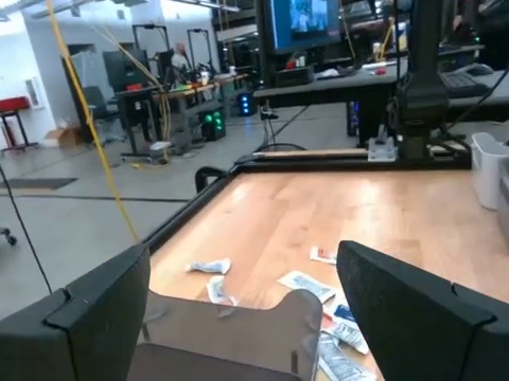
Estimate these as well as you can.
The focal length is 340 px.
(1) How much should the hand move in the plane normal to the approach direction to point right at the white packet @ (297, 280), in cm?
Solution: right: 8.9 cm and down: 17.2 cm
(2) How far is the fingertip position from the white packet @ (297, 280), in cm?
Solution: approximately 30.7 cm
